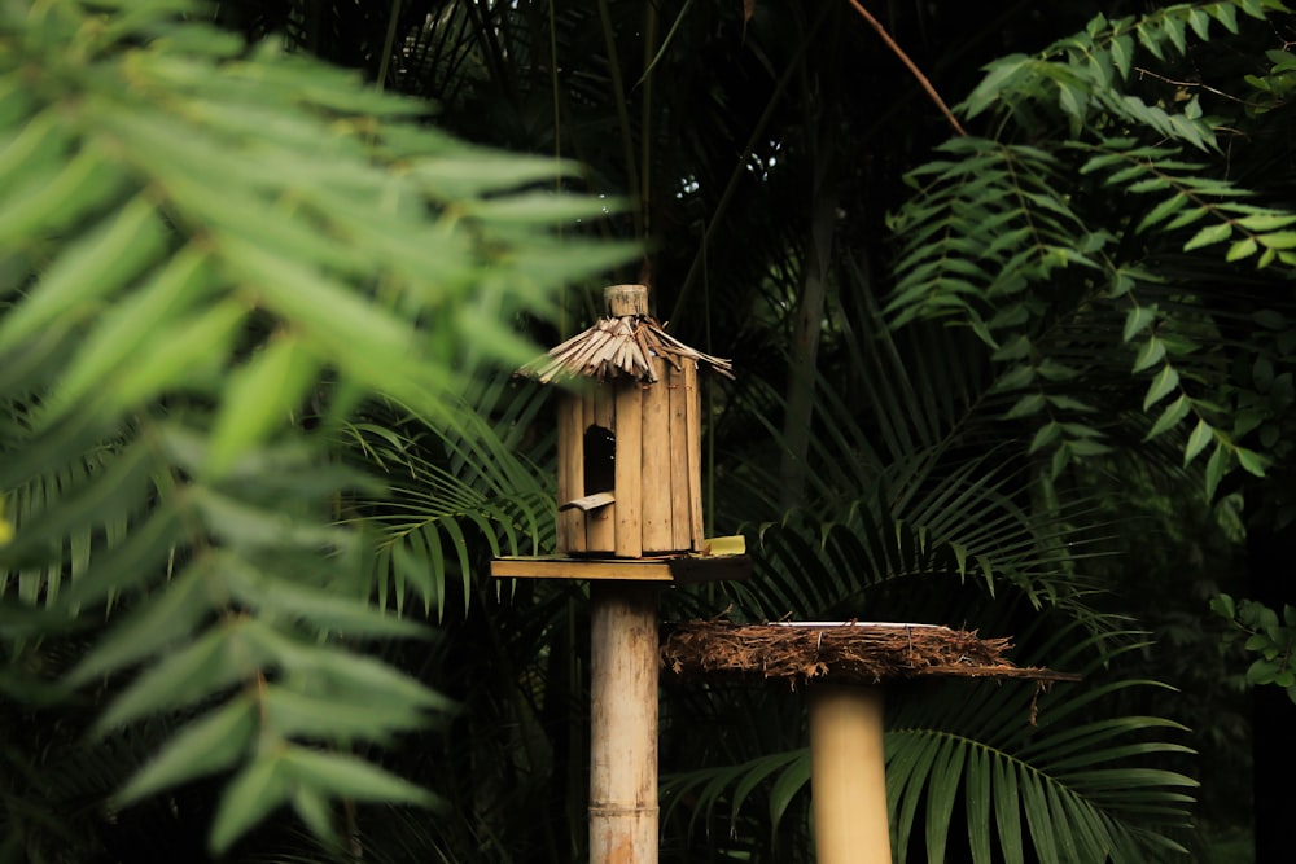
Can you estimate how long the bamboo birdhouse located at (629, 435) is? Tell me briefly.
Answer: About 0.40m, I think.
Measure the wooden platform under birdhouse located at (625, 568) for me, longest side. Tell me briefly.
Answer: Maybe 0.37m.
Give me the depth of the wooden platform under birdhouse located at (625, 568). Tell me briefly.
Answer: 2.93m.
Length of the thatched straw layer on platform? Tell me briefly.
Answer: About 0.60m, I think.
